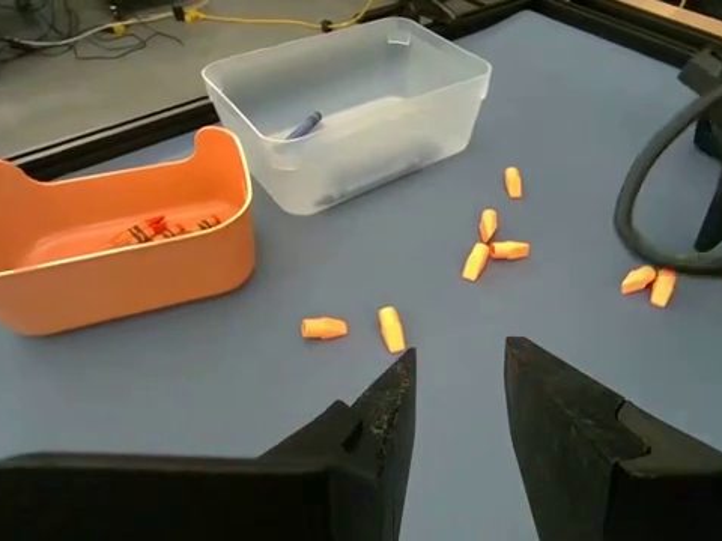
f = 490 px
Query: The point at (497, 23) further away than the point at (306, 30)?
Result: no
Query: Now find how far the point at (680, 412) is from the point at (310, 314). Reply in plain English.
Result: Close to 8.1 in.
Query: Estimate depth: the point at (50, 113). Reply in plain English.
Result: Around 84.1 in.
